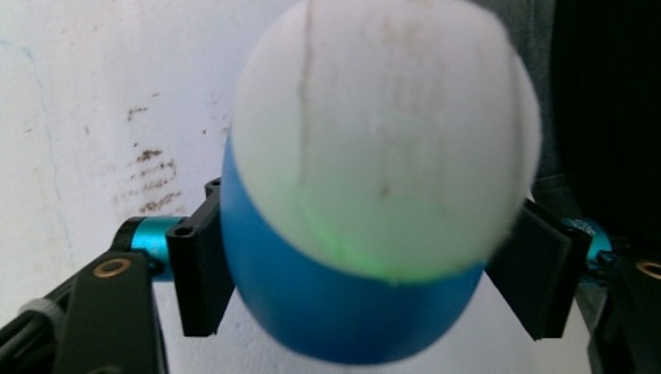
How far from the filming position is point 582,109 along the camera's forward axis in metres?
0.28

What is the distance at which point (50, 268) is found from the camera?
211 millimetres

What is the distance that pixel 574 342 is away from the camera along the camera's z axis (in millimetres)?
209

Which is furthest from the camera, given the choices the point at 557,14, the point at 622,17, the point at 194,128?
the point at 557,14

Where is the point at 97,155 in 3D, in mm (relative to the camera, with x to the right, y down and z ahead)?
(-157, -22, 225)

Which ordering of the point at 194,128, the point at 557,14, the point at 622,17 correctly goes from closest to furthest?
the point at 194,128 → the point at 622,17 → the point at 557,14

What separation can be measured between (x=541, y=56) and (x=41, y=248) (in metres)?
0.41

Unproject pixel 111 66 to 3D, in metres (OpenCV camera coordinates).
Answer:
(-0.155, -0.085, 0.237)

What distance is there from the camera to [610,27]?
0.26 m

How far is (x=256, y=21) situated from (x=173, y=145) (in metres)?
0.11

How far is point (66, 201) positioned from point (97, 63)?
0.326ft

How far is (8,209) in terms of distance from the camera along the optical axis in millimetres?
218

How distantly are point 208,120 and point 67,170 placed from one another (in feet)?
0.32

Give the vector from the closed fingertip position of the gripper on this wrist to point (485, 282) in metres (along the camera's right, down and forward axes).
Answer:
(0.089, 0.053, 0.101)

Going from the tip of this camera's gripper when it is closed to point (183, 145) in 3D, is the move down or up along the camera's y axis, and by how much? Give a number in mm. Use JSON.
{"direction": "up", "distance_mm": 35}

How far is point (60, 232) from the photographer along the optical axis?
0.22 m

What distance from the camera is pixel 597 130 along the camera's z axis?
0.884 feet

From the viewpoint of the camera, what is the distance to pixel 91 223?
0.22m

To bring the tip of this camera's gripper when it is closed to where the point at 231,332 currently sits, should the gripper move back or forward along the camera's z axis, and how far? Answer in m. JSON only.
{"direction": "forward", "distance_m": 0.092}

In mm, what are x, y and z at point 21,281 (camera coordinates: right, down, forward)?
(-193, 59, 210)

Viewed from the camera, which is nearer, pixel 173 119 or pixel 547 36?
pixel 173 119

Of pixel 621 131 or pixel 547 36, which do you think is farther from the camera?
pixel 547 36

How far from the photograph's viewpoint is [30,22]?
9.53 inches

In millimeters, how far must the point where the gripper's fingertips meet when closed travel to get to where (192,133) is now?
161

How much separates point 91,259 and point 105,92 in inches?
4.47

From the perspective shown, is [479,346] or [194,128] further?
[194,128]

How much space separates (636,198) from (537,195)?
68mm
